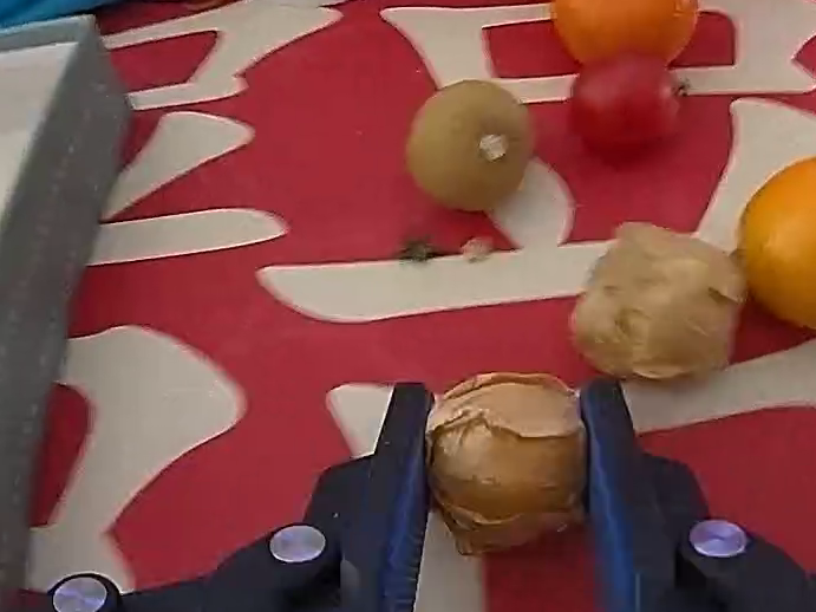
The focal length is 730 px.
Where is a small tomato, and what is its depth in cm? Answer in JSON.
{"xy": [624, 103], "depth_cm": 15.2}
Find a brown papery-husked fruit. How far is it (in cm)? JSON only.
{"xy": [509, 469], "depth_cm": 10.3}
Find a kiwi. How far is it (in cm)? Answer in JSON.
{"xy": [470, 144], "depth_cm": 14.0}
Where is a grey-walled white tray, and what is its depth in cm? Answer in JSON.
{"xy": [13, 304], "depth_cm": 12.0}
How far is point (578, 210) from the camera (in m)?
0.156
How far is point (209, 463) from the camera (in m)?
0.125
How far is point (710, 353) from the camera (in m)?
0.117
